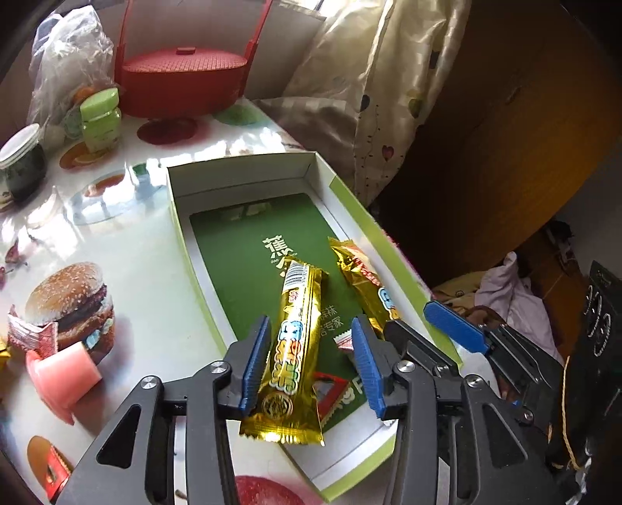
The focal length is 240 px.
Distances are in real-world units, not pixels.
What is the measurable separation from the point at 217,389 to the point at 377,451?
0.13 metres

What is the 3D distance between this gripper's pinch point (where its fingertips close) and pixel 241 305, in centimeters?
5.1

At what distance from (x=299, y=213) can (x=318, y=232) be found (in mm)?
25

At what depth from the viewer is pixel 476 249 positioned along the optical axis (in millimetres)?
731

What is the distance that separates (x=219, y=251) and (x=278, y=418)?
0.12 m

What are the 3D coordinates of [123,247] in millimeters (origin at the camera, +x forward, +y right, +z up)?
(141, -141, 10)

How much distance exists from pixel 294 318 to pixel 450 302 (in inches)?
31.38

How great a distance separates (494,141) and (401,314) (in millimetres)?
735

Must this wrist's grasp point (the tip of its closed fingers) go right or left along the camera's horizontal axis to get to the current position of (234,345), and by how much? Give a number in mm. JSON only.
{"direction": "left", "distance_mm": 31}

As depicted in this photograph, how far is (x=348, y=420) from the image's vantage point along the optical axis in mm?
135

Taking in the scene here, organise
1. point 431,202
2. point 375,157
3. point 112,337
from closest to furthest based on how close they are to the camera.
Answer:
1. point 112,337
2. point 375,157
3. point 431,202

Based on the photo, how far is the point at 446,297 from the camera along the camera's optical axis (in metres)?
0.76

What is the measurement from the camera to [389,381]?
7.2 cm

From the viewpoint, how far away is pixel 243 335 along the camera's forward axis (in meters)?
0.14

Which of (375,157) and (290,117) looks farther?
(375,157)

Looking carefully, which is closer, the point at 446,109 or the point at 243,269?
the point at 243,269

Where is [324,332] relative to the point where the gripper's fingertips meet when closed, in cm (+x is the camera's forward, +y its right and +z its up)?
(3.4, 1.1, -1.6)

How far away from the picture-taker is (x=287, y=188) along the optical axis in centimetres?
22.9

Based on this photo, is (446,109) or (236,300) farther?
(446,109)

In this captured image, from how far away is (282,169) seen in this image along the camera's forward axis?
0.22 m

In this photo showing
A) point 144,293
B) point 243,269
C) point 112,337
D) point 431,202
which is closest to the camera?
point 112,337

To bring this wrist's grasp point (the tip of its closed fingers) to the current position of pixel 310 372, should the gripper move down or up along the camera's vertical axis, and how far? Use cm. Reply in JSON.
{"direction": "down", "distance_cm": 1.9}

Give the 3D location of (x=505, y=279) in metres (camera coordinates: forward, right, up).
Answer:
(0.648, 0.715, -0.066)

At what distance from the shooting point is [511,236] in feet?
1.99

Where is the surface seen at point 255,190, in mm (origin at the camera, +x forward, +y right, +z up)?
(211, -49, 65)

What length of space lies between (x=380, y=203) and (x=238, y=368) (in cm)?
83.3

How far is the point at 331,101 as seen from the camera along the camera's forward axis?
477mm
